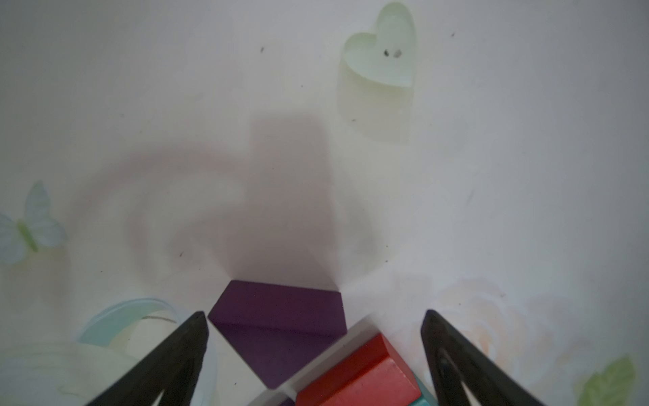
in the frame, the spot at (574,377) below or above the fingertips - Below.
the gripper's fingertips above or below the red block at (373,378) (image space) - Above.
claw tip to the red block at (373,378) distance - 54 mm.
